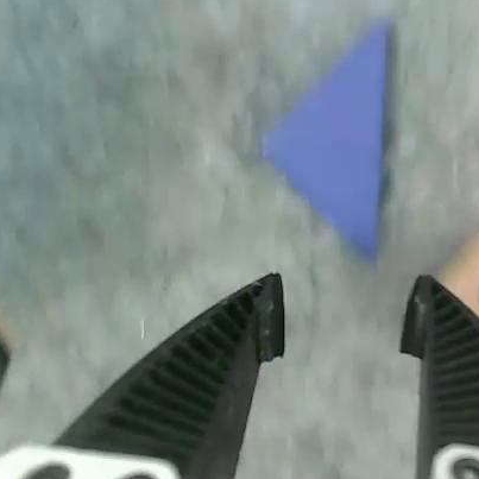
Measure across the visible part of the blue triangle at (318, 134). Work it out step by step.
Physical size ≈ 4.0 cm
Edges: (265, 131), (389, 140)
Size in the image = √((389 - 265)² + (140 - 131)²) = 124 px
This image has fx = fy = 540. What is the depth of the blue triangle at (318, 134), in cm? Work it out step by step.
Depth = focal length · physical size / size in the image = 540 · 4.0 / 124 = 17.4 cm
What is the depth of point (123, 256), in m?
0.175
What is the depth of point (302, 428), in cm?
19.9
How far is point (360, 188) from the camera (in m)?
0.173
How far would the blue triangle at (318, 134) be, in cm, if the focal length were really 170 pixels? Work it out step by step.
Depth = focal length · physical size / size in the image = 170 · 4.0 / 124 = 5.5 cm
